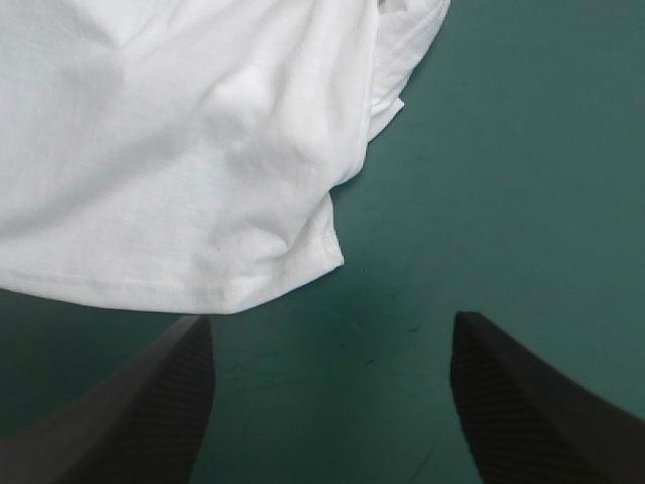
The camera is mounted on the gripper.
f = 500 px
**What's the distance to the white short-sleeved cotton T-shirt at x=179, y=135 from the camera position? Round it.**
0.31 m

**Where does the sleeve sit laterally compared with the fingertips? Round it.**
0.05 m to the right

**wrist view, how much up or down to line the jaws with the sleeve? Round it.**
0.08 m up

